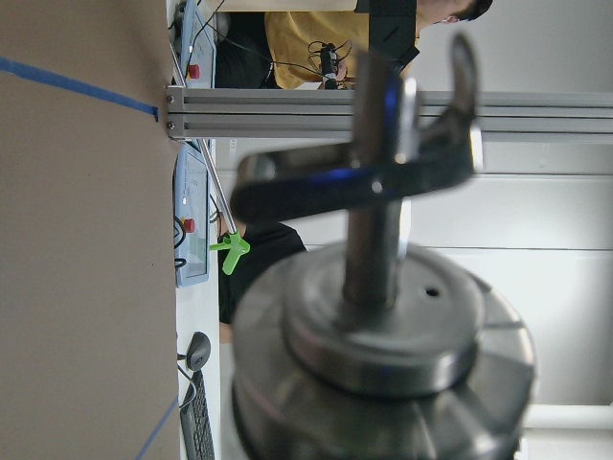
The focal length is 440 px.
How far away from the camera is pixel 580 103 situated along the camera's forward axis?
0.551 meters

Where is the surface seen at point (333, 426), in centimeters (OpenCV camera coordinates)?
(0.7, 5.2, 11.6)

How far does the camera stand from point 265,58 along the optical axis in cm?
150.6

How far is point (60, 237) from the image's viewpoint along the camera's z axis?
34.9cm

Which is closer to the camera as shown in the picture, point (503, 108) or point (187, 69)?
point (503, 108)

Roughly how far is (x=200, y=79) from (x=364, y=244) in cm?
96.3

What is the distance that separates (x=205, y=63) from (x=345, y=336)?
104.1cm

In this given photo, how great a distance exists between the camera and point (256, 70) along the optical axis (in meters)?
1.479

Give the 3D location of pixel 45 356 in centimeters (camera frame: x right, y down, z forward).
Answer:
(-19.7, 9.7, 33.2)

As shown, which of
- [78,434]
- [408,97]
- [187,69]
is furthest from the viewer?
[187,69]

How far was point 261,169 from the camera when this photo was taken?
0.130 m

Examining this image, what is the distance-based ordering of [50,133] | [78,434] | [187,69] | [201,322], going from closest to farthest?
[50,133]
[78,434]
[187,69]
[201,322]

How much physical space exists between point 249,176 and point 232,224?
98.7 cm

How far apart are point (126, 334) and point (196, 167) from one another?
1.882 feet

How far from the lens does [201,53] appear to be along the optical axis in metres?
1.005

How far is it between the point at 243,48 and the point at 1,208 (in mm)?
1291

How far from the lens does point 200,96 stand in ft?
1.825

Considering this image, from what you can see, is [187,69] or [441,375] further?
[187,69]

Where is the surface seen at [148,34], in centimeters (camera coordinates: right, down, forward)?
(-18.5, -22.5, 51.5)

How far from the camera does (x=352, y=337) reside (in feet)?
0.415

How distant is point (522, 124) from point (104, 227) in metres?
0.498

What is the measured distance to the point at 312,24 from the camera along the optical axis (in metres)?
1.525

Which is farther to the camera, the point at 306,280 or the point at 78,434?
the point at 78,434
